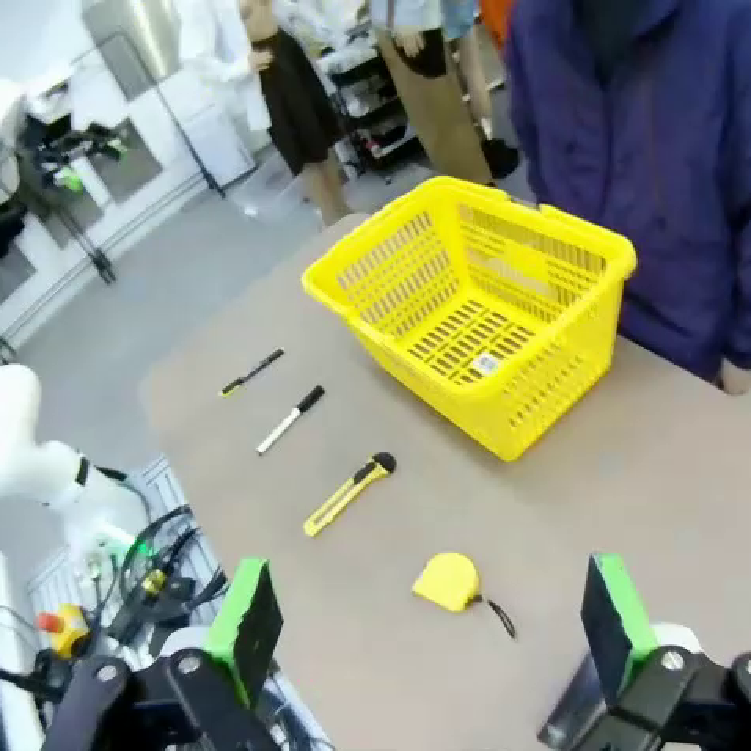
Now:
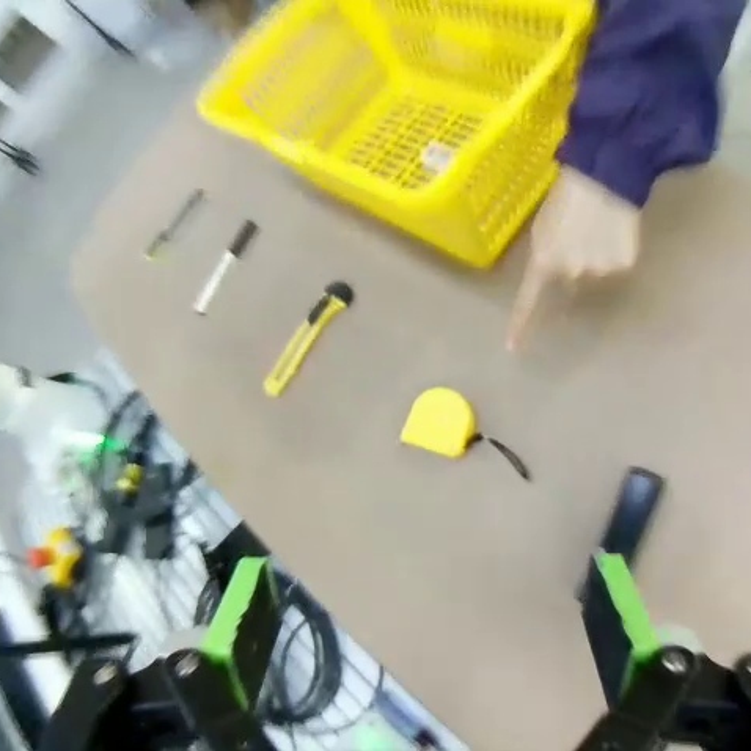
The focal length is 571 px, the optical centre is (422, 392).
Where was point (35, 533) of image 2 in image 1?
[47, 603]
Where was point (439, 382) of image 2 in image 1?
[454, 548]
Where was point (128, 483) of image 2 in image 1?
[150, 585]
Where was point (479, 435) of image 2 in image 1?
[480, 597]
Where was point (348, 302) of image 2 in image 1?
[390, 471]
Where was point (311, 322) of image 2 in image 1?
[355, 481]
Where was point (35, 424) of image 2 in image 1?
[79, 508]
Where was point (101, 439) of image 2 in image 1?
[135, 541]
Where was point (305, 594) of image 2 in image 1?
[293, 716]
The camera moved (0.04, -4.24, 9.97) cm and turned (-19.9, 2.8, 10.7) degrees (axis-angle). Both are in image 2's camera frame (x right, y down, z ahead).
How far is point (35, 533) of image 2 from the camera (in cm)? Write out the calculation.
In image 1: (47, 603)
Lens distortion: too large to triangulate
Depth by eye ≈ 92.9 cm
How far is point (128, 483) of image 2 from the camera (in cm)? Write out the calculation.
In image 1: (150, 585)
Lens distortion: too large to triangulate
Depth by eye ≈ 82.5 cm
